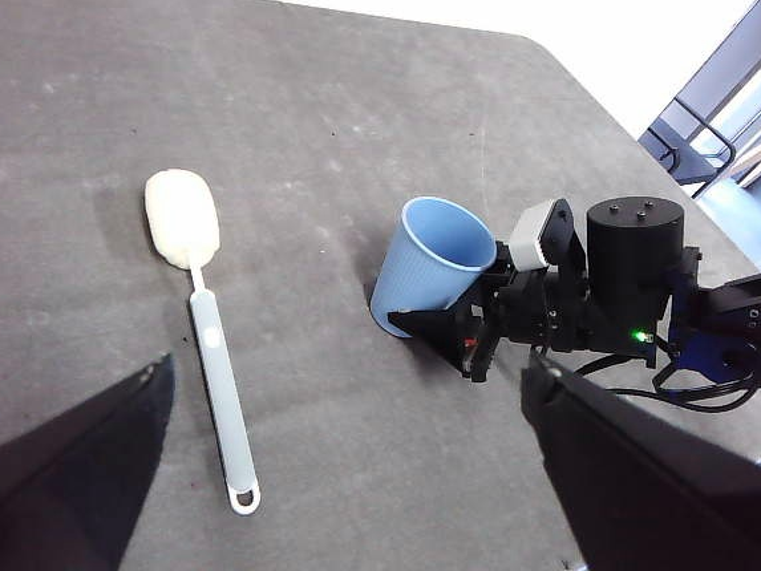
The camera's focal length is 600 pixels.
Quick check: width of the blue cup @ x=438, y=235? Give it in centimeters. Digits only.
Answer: 7.0
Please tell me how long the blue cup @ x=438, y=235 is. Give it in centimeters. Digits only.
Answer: 12.2
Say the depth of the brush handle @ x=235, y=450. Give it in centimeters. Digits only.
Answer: 39.8
